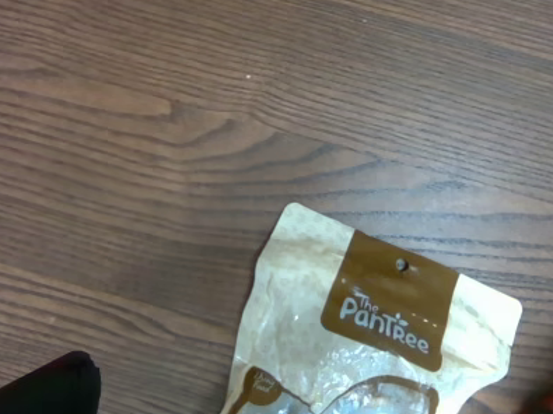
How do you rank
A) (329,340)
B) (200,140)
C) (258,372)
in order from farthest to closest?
(200,140), (258,372), (329,340)

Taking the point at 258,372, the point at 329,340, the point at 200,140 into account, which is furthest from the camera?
the point at 200,140

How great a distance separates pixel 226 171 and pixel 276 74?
69 mm

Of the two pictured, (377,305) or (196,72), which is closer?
(377,305)

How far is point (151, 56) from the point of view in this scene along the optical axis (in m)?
0.301

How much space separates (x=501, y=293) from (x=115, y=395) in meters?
0.242

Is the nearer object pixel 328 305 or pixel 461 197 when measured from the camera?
pixel 328 305

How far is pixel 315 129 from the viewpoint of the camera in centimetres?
28.6

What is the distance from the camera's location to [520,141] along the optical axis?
0.896 ft

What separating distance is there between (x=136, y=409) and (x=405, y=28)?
0.289 meters

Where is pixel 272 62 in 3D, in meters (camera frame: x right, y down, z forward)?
(-0.002, -0.092, 0.293)

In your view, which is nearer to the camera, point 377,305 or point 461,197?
point 377,305

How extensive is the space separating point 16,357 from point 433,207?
0.269 metres

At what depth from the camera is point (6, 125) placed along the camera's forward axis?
0.305 meters

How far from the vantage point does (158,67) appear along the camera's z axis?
0.983ft

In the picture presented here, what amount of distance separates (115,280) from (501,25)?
0.293 metres

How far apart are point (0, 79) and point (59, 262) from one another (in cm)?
12.2

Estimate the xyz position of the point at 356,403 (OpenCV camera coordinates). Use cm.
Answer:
(4.4, 10.9, 24.5)

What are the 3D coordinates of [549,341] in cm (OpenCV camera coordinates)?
(16.8, 8.3, 25.9)

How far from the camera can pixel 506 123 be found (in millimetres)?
275

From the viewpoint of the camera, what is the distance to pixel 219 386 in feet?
0.906

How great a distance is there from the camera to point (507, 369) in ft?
0.808

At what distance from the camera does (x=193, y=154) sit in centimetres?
29.2
